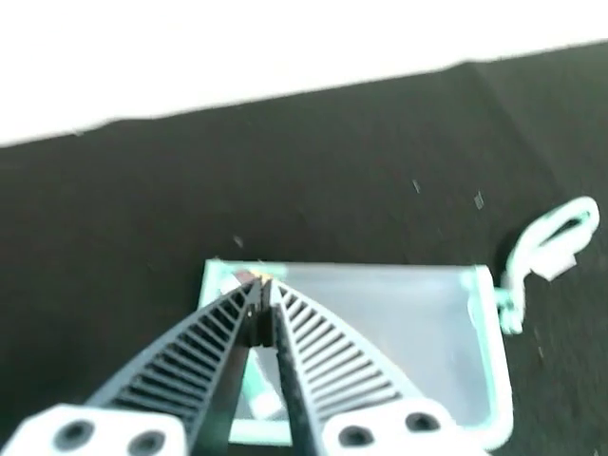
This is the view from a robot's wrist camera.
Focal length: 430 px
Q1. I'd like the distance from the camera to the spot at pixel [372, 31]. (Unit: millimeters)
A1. ~450 mm.

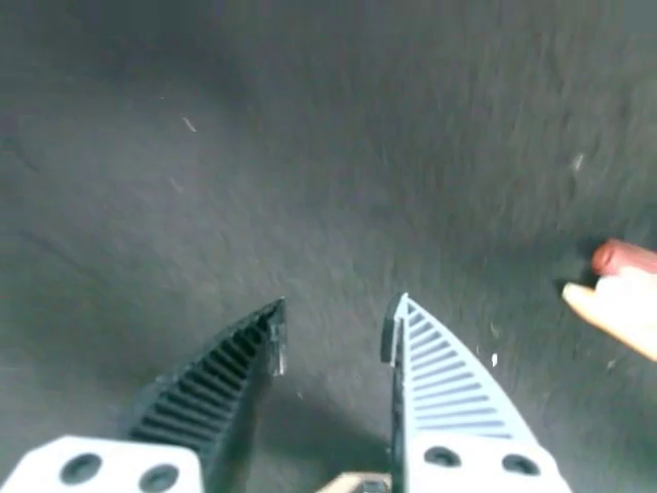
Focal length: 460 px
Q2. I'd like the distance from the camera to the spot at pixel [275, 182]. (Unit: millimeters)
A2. ~213 mm.

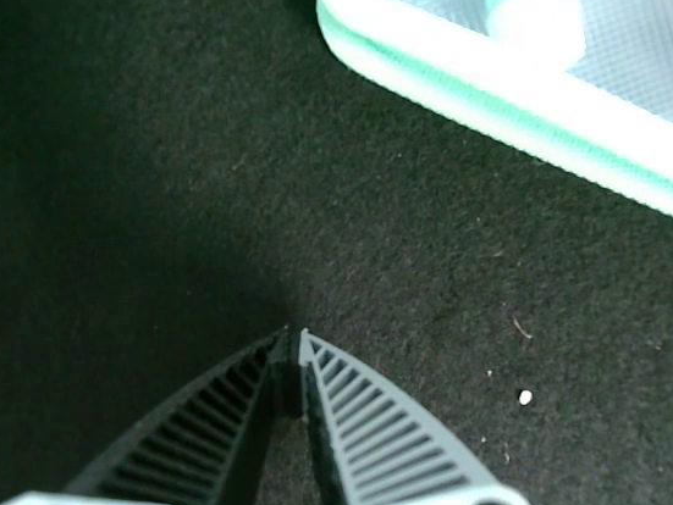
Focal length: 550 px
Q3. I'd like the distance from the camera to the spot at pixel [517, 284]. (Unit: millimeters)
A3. ~166 mm.

